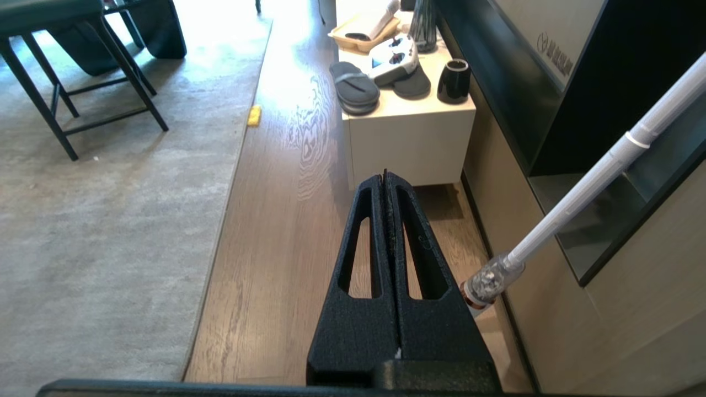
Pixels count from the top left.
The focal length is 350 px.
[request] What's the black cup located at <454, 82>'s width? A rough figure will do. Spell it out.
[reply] three inches
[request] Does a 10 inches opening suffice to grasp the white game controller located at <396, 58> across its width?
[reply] yes
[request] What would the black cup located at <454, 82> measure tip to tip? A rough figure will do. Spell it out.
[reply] five inches
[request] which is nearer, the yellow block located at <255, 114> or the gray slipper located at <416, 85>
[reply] the gray slipper
